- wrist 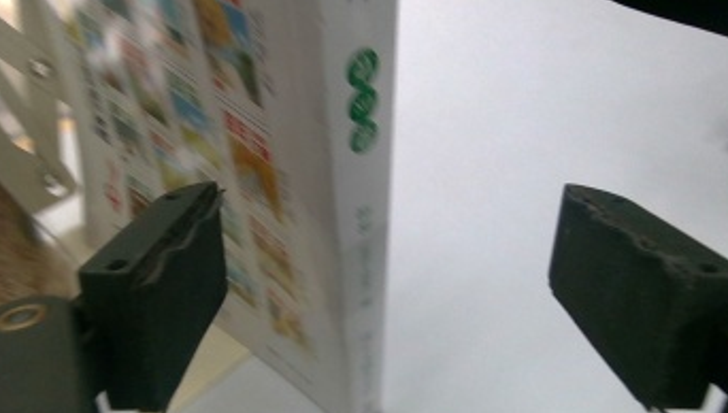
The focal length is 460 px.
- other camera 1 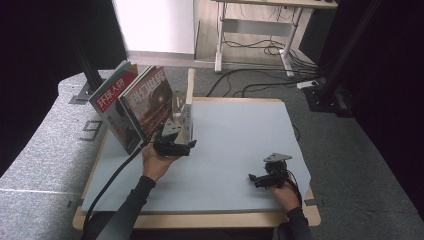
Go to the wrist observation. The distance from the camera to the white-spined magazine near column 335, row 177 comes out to 110 millimeters.
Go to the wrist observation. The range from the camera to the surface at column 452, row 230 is 264 millimeters.
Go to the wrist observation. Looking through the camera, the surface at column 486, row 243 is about 257 millimeters away.
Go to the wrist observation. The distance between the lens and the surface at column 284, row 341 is 184 millimeters.
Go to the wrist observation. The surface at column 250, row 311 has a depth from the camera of 194 millimeters.
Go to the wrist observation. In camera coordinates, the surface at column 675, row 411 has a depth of 195 millimeters.
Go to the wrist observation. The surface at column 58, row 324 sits 65 millimeters from the camera.
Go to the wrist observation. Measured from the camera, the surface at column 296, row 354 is 182 millimeters away.
